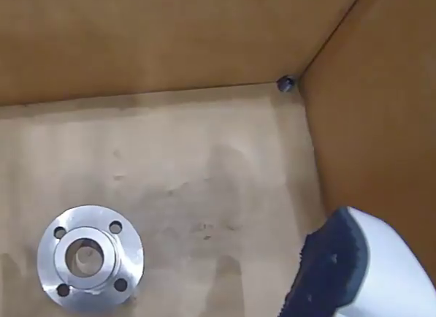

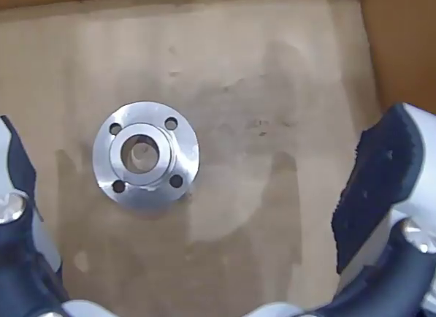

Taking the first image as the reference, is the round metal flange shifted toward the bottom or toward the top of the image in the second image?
Toward the top

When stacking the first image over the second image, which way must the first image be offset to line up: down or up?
Up

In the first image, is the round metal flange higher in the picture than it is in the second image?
No

